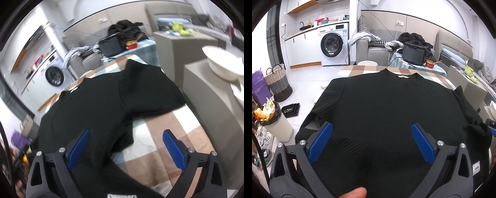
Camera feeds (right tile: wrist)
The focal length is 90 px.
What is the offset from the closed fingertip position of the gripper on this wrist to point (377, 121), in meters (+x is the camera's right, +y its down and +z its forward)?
(0.016, 0.032, 0.121)

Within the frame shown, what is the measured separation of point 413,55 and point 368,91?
2.837ft

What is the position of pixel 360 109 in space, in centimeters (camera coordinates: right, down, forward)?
(-3.0, 3.8, 28.3)

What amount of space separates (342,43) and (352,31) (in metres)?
0.324

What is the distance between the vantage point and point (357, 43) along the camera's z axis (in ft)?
4.729

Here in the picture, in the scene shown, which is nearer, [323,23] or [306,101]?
[306,101]

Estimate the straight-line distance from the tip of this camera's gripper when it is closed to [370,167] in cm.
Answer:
11.3

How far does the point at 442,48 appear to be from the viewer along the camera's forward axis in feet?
6.457

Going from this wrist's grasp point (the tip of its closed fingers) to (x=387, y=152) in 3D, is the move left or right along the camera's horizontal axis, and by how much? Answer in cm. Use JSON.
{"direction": "right", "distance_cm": 3.5}

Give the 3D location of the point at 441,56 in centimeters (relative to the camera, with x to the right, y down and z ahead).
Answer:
(201.1, -114.2, 196.6)

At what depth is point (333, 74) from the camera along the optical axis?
1.687 metres

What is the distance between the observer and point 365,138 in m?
0.206

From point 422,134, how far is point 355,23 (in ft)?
6.653

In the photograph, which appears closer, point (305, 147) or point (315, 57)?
point (305, 147)

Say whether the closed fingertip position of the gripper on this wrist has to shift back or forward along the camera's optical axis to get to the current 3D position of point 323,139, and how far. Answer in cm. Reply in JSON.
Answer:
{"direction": "back", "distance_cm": 4.2}

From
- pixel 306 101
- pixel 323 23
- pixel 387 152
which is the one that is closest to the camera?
pixel 387 152

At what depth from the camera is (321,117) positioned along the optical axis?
22.7cm

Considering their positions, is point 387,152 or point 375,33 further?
point 375,33

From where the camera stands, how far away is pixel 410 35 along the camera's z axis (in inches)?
68.38

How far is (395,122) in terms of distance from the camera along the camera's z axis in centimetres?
25.1

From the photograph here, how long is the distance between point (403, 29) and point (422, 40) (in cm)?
71.4

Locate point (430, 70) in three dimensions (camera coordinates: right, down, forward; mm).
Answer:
(695, -310, 919)

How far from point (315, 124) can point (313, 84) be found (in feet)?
4.752

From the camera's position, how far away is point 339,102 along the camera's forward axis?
0.298 metres

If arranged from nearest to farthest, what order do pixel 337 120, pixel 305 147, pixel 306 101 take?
1. pixel 305 147
2. pixel 337 120
3. pixel 306 101

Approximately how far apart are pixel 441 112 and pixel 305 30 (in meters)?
2.759

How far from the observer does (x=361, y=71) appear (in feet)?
1.767
